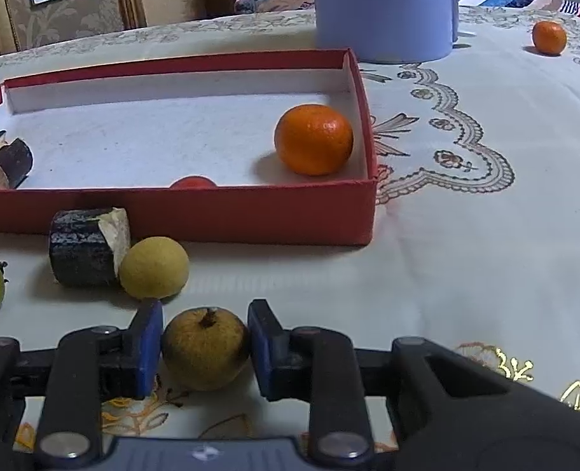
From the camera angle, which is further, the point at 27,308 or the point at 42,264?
the point at 42,264

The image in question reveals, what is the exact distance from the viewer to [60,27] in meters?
0.940

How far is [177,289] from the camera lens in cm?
19.0

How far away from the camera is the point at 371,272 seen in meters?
0.199

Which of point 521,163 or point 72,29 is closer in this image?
point 521,163

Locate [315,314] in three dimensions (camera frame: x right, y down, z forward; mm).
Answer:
(10, 31, 182)

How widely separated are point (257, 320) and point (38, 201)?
0.483ft

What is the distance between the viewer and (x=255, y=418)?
0.143 m

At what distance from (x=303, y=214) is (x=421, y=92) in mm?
213

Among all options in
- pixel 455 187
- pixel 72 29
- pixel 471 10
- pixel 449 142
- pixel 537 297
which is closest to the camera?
pixel 537 297

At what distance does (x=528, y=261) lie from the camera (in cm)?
19.6

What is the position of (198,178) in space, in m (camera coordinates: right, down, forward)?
(-0.044, -0.028, 0.224)

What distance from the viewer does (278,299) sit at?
19.0 cm

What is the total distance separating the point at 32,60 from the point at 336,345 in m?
0.666

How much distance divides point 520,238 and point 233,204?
13.7cm

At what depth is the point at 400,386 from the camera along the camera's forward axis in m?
0.086

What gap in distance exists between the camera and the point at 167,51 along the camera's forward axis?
0.514 meters
